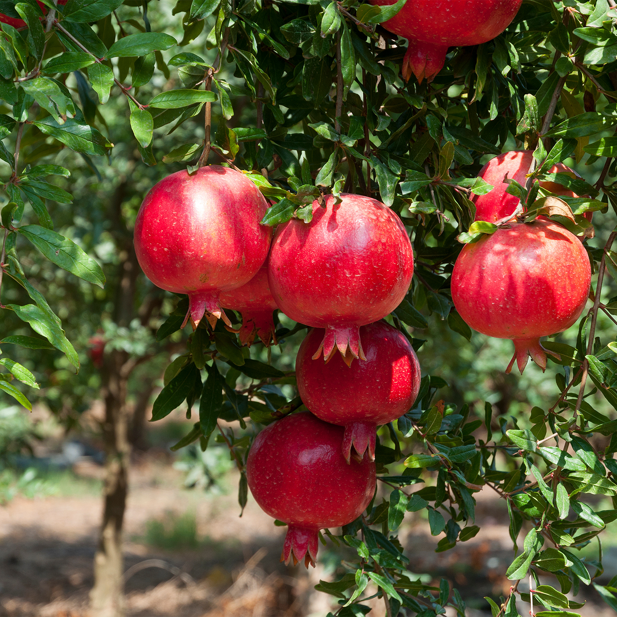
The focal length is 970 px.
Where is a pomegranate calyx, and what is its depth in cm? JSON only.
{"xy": [528, 352], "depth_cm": 63.3}
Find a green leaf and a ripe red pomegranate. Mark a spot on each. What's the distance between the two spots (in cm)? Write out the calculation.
Green leaf: at (64, 253), depth ≈ 62.3 cm
Ripe red pomegranate: at (340, 270), depth ≈ 58.0 cm
Difference across the image ≈ 17.7 cm
Depth difference = 62.3 - 58.0 = 4.3 cm
Distance = √(difference across the image² + depth difference²) = √(17.7² + 4.3²) = 18.2 cm
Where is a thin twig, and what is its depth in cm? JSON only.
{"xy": [338, 86], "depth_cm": 63.3}
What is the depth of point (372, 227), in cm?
59.0
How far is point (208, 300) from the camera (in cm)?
61.8
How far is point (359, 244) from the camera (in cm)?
58.2
